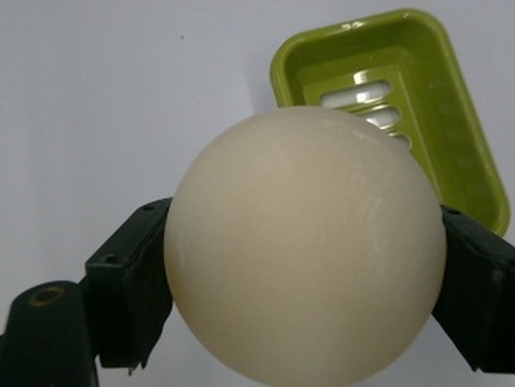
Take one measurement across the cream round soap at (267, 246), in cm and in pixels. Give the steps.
Actual size ≈ 6.4 cm
Opposite edges: (164, 246), (444, 246)
Apparent size = 444 - 164 = 280 px
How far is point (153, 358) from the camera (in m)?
0.189
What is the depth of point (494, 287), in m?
0.066
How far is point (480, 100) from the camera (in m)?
0.205
